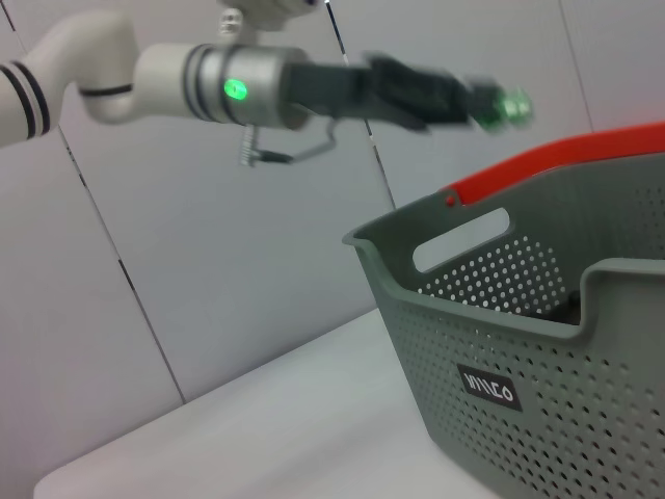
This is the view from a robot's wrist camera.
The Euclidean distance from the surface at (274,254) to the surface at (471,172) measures 29.6 centimetres.
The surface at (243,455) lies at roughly 64.8 centimetres from the camera.
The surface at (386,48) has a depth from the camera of 83.1 centimetres.
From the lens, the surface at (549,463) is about 36.7 centimetres away.
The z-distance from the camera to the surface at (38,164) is 78.3 centimetres.
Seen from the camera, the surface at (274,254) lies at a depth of 88.6 centimetres.
